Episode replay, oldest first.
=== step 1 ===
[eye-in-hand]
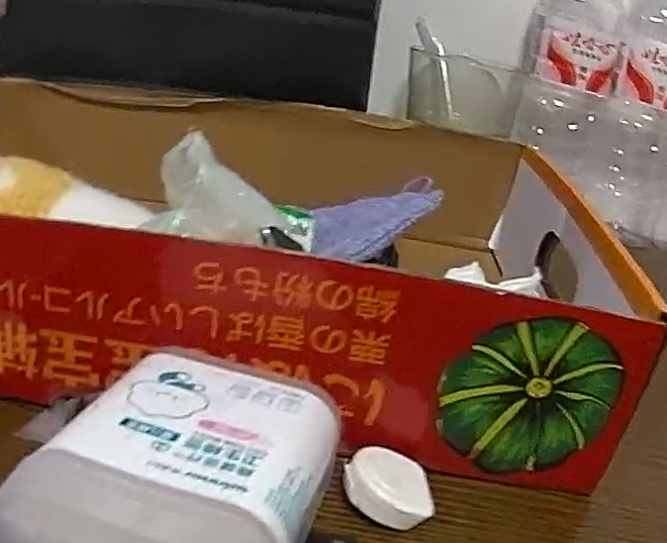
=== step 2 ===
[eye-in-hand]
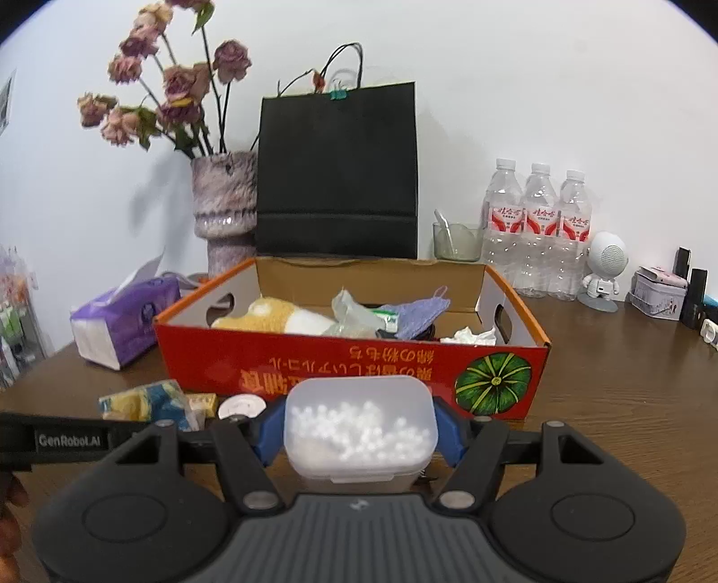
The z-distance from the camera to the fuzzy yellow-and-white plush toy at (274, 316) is 31.6 cm.
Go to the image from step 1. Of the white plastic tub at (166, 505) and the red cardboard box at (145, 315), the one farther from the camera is the red cardboard box.
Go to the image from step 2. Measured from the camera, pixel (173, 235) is 70.4 cm away.
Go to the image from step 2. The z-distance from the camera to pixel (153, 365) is 33.2 cm.
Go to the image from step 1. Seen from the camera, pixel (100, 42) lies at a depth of 47.6 cm.
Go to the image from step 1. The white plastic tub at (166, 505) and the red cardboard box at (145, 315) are 8.3 cm apart.
